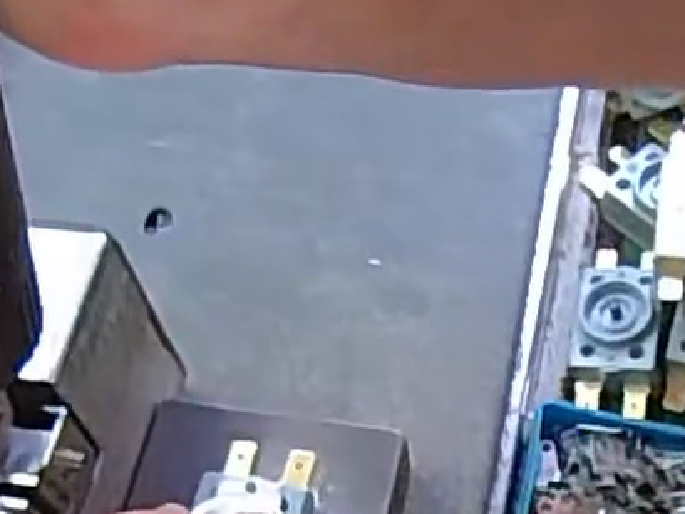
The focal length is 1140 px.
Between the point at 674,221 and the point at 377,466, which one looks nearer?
the point at 377,466

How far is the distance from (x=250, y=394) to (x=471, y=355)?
0.065 m

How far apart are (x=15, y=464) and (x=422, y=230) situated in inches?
5.86

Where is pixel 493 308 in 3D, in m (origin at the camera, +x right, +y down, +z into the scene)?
(0.045, 0.015, 0.337)

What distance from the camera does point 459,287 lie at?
34.3 centimetres

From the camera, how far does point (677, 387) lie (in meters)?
0.349

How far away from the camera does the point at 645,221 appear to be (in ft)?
1.224

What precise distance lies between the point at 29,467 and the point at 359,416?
103mm

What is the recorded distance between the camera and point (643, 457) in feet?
1.047

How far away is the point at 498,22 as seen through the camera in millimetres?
194

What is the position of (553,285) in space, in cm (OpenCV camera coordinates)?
(7.0, 0.9, 37.3)

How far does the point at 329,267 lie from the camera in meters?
0.352

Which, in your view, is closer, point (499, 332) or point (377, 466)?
point (377, 466)

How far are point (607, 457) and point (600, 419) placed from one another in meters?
0.011

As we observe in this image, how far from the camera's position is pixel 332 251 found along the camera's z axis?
13.96 inches

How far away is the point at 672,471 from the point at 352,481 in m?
0.094

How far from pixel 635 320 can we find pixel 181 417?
14.0 cm

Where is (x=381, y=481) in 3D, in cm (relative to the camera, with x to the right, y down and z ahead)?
(1.0, 5.6, 28.8)

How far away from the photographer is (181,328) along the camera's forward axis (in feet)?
1.130

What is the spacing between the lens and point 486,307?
337mm

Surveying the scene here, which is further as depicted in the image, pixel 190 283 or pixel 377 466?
pixel 190 283
